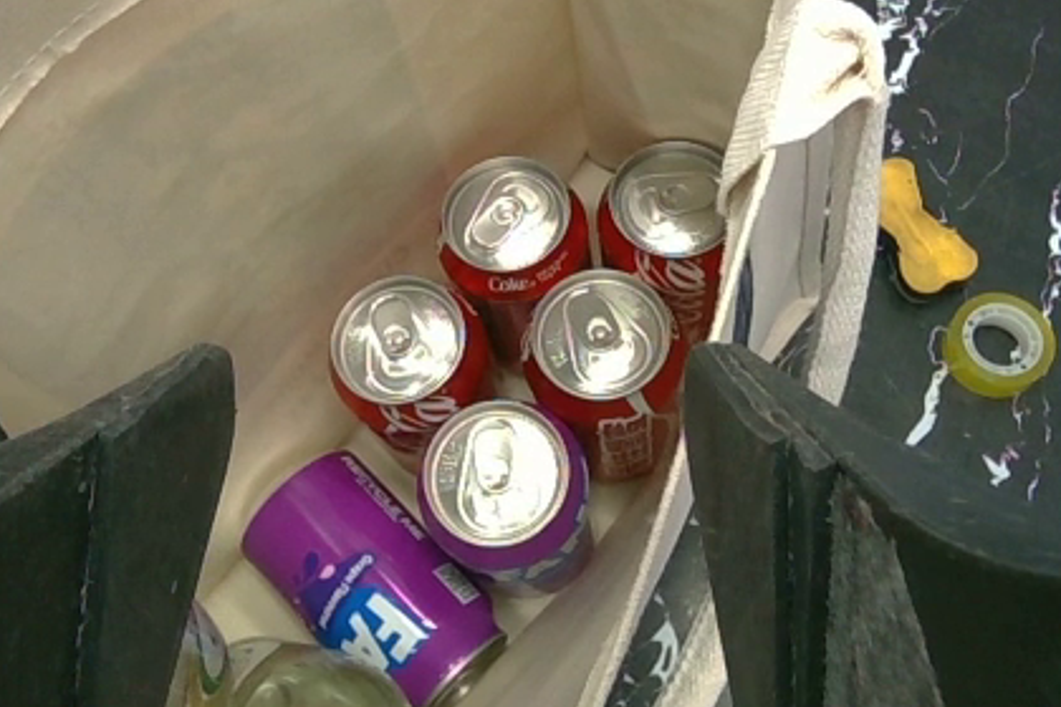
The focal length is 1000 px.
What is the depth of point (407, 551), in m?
0.41
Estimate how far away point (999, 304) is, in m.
0.47
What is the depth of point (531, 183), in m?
0.41
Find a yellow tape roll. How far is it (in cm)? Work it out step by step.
Location: (996, 342)
Edges: (959, 383), (1036, 306)
Apparent size = sqrt((1036 - 959)**2 + (383 - 306)**2) = 109 px
Physical size ~ 5.2 cm
Distance = focal length * physical size / apparent size = 1000 * 5.2 / 109 = 47.7 cm
